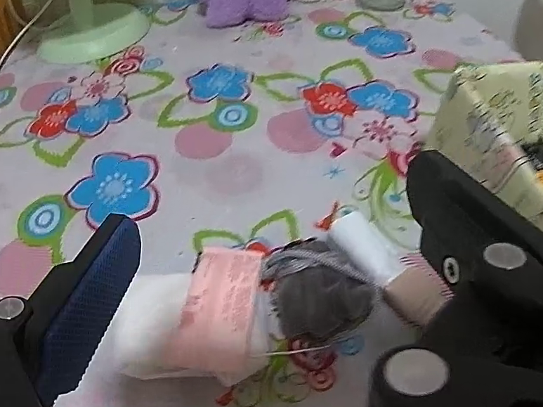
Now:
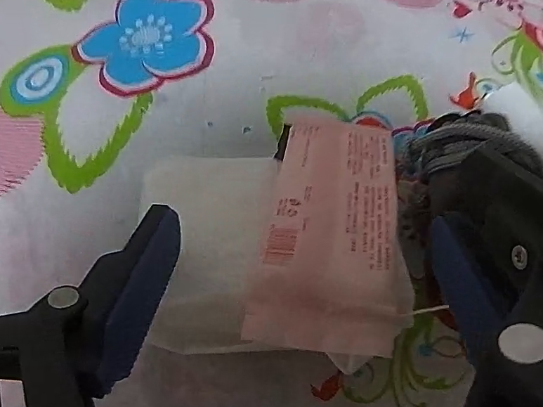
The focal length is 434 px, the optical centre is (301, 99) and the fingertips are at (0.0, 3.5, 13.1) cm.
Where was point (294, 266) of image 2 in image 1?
[193, 332]
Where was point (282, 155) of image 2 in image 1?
[195, 271]
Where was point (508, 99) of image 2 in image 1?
[348, 224]
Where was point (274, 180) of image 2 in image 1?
[188, 285]
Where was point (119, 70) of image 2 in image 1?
[98, 215]
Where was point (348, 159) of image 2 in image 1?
[229, 273]
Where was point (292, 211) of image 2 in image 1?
[195, 302]
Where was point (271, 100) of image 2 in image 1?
[195, 233]
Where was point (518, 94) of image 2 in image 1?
[356, 219]
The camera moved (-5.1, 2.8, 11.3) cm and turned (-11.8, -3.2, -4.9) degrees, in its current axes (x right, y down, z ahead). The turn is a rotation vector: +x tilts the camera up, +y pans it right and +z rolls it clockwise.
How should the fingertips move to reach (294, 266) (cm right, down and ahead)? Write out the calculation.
Match in image 1: (193, 332)
Lens distortion: too large to triangulate
Depth by eye ~ 11.1 cm
Right of the camera ~ -0.2 cm
Down from the camera ~ 4.5 cm
From the fingertips = (right, down, depth) - fingertips = (-0.2, 4.5, 11.1) - (0.0, 3.5, 13.1) = (-0.2, 1.0, -2.0) cm
Would the fingertips close on that exact spot? yes
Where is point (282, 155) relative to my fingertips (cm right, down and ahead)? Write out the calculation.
Match in image 1: (195, 271)
Lens distortion: too large to triangulate
Depth by eye ~ 15.8 cm
Right of the camera = (x - centre x) * depth / focal length = (282 - 301) * 15.8 / 434 = -0.7 cm
Down from the camera = (y - centre y) * depth / focal length = (155 - 99) * 15.8 / 434 = 2.0 cm
From the fingertips = (right, down, depth) - fingertips = (-0.7, 2.0, 15.8) - (0.0, 3.5, 13.1) = (-0.7, -1.5, 2.7) cm
Would the fingertips close on that exact spot? no
